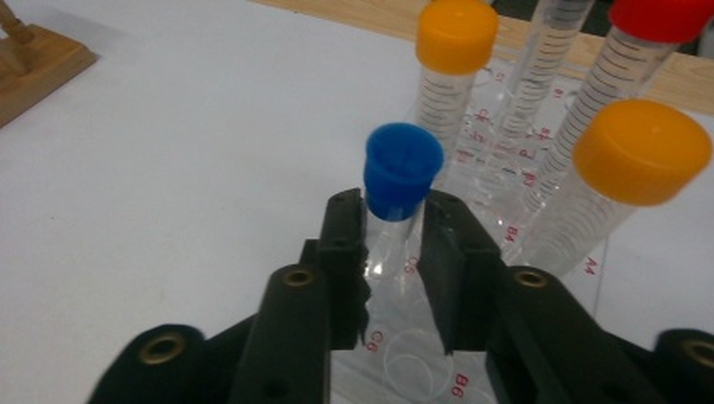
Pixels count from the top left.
Tell me whether the point at (694, 276) is closer to the camera than the blue-capped tube located at (401, 180).
Answer:
nope
What's the camera's distance to the point at (676, 128)?
Answer:
2.8 inches
Which one's further back, the point at (177, 280) or the point at (315, 58)?
Answer:
the point at (315, 58)
Find the distance between the point at (531, 260) and the camera.
Answer:
4.3 inches
Give me the range from the camera to the point at (224, 54).
Answer:
11.4 inches
